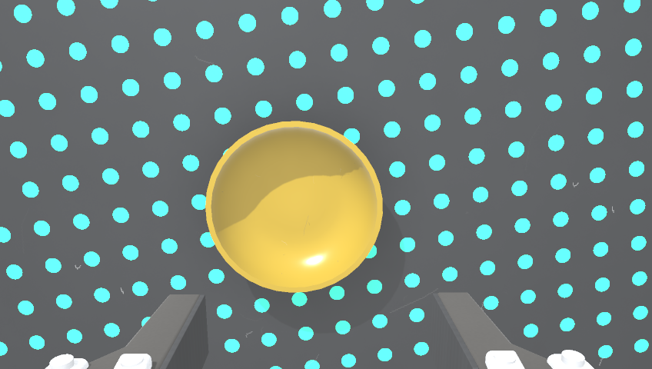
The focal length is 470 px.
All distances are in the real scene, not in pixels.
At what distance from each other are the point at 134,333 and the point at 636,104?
0.325 metres

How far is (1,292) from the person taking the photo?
0.280 m

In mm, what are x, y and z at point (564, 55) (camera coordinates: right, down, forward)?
(133, -72, 262)

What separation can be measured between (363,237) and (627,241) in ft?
0.538

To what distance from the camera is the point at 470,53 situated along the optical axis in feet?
0.853

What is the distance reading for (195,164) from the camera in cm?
26.8

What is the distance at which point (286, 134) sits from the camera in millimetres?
253

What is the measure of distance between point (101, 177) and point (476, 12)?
22.8cm

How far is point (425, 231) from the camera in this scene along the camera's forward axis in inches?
11.02

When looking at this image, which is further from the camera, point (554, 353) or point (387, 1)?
point (554, 353)

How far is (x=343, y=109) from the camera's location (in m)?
0.264

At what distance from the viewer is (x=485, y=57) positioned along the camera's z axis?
26.1 centimetres

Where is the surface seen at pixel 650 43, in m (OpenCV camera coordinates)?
(0.180, -0.078, 0.262)

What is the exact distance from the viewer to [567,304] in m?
0.292

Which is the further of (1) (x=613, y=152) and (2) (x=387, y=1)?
(1) (x=613, y=152)

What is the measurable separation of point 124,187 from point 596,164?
10.76 inches

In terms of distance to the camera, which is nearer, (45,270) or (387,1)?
(387,1)
